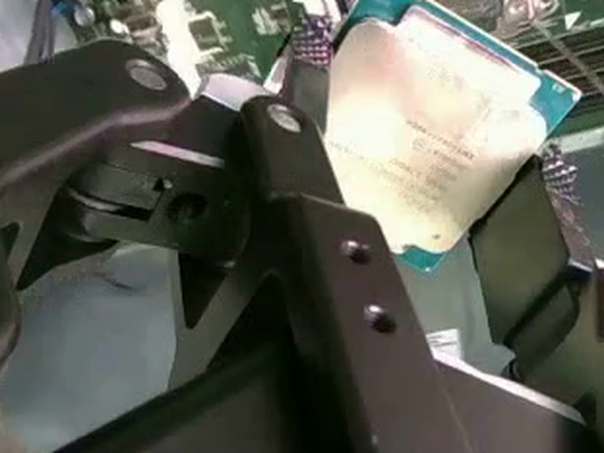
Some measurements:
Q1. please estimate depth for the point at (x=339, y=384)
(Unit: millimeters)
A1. 70 millimeters

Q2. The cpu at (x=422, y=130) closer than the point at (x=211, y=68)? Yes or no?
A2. yes

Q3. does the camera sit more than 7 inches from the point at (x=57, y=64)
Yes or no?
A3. no

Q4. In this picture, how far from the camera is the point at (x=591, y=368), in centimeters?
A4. 10 centimeters

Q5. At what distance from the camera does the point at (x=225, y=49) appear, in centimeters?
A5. 32 centimeters

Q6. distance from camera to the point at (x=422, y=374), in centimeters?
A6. 7 centimeters

